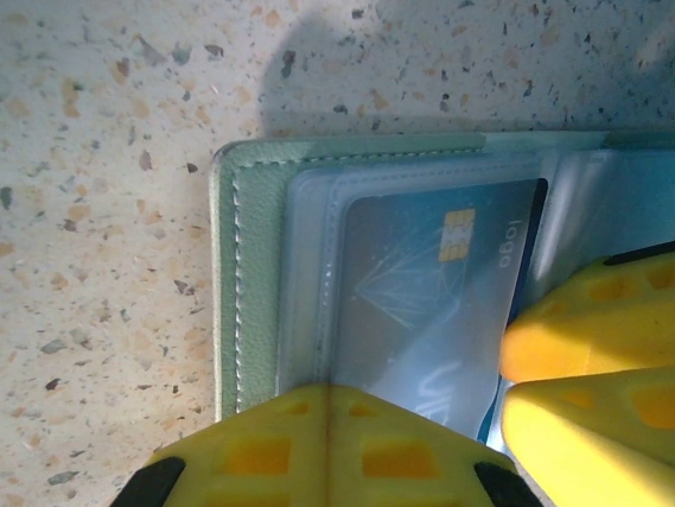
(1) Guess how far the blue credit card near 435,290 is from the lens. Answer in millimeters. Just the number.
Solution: 103
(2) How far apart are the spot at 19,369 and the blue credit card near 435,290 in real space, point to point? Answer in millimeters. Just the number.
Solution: 79
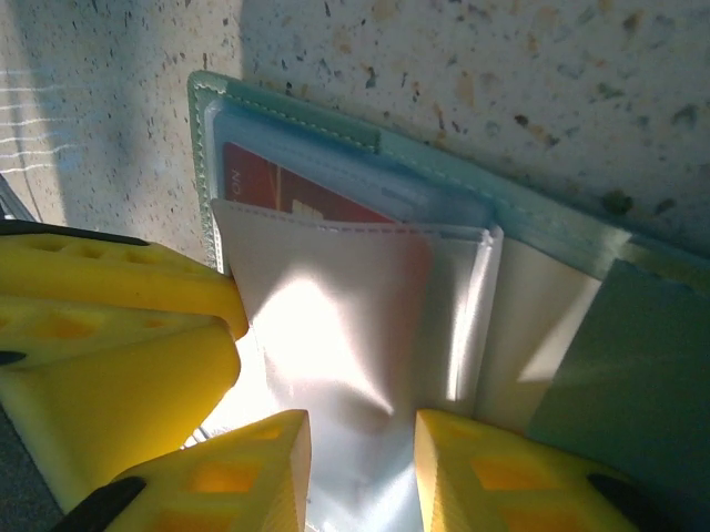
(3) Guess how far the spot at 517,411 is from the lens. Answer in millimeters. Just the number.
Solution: 74
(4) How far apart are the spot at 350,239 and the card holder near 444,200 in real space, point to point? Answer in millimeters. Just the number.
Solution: 20
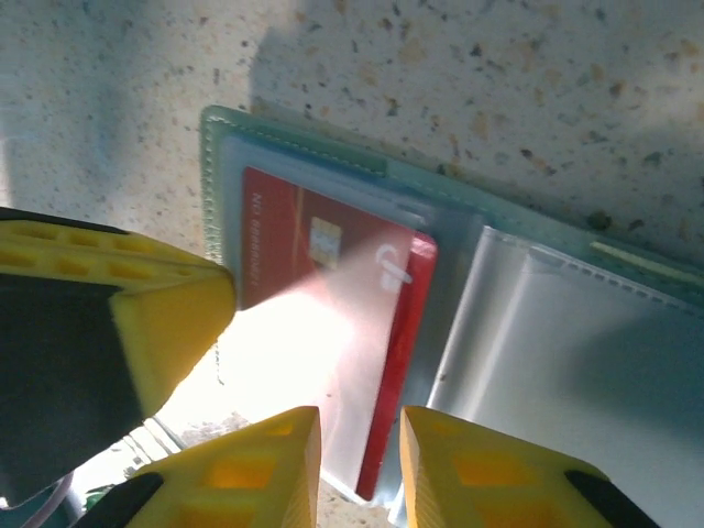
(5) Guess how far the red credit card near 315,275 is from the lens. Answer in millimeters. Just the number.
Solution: 105
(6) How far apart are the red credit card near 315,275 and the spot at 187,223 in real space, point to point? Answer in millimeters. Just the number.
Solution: 73
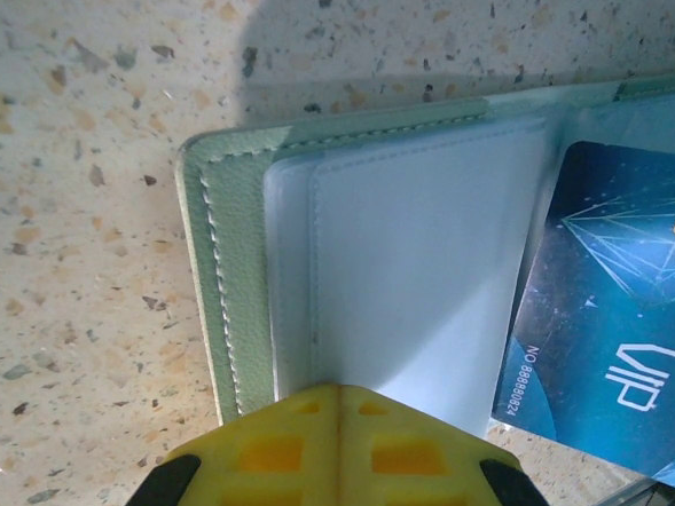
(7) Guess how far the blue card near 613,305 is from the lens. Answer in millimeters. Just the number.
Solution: 100
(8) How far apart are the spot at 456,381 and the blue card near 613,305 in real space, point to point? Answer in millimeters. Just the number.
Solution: 40
